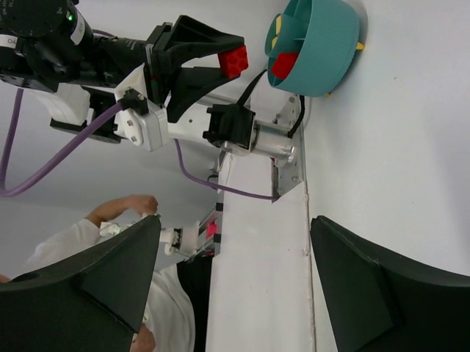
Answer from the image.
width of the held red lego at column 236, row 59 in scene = 3.5 cm
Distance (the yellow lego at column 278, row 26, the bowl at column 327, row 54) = 8.5 cm
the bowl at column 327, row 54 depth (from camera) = 39.8 cm
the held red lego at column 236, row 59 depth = 35.3 cm
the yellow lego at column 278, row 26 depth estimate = 41.8 cm
